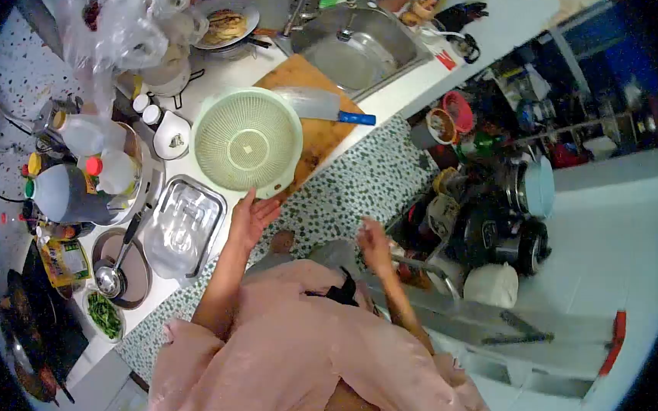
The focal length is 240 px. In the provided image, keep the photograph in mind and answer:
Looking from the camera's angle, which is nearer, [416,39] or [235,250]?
[235,250]

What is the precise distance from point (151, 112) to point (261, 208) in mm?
411

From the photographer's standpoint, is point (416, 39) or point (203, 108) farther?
point (416, 39)

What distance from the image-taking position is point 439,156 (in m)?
1.656

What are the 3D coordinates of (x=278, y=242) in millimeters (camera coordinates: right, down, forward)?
(-296, 222, 1368)

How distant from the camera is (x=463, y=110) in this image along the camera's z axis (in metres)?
1.447

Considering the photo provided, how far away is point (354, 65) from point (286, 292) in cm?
97.0

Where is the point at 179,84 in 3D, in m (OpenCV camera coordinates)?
(-0.411, -0.328, 0.490)

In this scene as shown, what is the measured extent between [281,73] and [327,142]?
0.251 metres

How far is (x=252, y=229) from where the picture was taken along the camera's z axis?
456mm

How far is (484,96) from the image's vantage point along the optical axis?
54.24 inches

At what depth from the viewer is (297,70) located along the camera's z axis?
61.6 centimetres

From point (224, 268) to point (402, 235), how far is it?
4.227 ft

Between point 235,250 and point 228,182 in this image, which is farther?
point 228,182

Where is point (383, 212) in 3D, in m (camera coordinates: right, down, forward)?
(0.364, 0.049, 1.561)

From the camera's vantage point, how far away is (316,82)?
0.646 metres

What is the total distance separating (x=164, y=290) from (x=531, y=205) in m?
1.372

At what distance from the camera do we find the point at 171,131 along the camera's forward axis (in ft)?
1.772

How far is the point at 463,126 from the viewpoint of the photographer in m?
1.503

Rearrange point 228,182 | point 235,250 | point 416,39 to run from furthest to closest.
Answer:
point 416,39 > point 228,182 > point 235,250

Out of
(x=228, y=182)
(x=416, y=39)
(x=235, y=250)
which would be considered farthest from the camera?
(x=416, y=39)

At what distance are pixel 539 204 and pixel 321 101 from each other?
3.119ft

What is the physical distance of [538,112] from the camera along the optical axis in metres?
1.159
